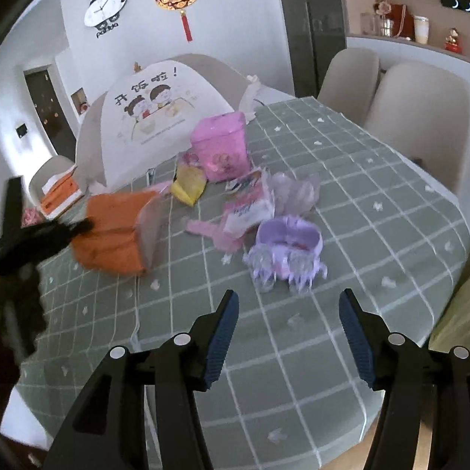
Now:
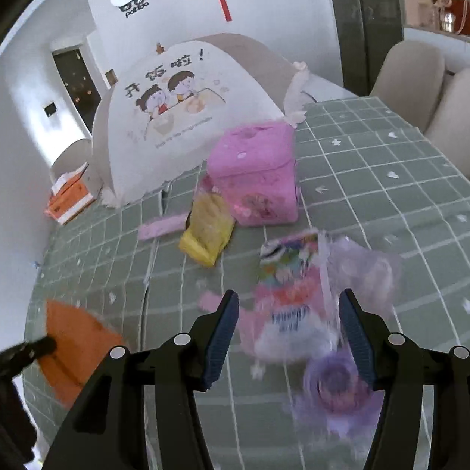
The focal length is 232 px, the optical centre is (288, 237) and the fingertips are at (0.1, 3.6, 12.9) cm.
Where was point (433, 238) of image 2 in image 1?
[345, 172]
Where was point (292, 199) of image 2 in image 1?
[245, 156]
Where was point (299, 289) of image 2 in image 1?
[250, 196]
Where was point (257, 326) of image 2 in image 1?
[223, 221]
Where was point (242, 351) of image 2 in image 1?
[215, 249]
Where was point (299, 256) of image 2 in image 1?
[250, 183]
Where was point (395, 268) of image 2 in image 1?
[315, 186]
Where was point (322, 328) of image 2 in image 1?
[264, 204]
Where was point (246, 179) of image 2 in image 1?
[214, 142]
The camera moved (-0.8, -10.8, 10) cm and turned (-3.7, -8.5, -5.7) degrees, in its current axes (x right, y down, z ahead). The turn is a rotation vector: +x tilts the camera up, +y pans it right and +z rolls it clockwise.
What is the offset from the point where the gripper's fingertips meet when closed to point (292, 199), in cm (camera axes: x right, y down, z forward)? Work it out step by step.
In image 1: (245, 156)
Lens distortion: too large to triangulate
Depth ≈ 22.2 cm
Right of the camera = (x - centre x) × depth / focal length = (292 - 288) × 22.2 / 232 = 0.4 cm
Down from the camera = (y - centre y) × depth / focal length = (199 - 237) × 22.2 / 232 = -3.6 cm
Offset = (right, down, depth) - fingertips = (0.4, -3.6, 22.2) - (0.1, 3.6, 12.9) = (0.3, -7.2, 9.3) cm
Between the fingers? no
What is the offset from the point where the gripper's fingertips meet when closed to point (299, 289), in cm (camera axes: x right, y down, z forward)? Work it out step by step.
In image 1: (250, 196)
Lens distortion: small
Corrected for the turn = (250, 196) rotated by (3.7, 8.5, 5.7) degrees = (289, 179)
Parallax in y = 179 - 289 = -110 px
Pixels from centre = 179 - 237 = -58 px
Depth = (focal length × move down - pixels from centre × move ahead) / parallax = (232 × (-10.8) - (-58) × 10) / (-110) = (-2505.6 - (-580)) / (-110) = -1925.6 / (-110) = 17.5 cm
Right of the camera ≈ 0.9 cm
Down from the camera ≈ 4.1 cm
Offset = (right, down, depth) - fingertips = (0.9, 4.1, 17.5) - (0.1, 3.6, 12.9) = (0.8, 0.5, 4.6) cm
Between the fingers? no
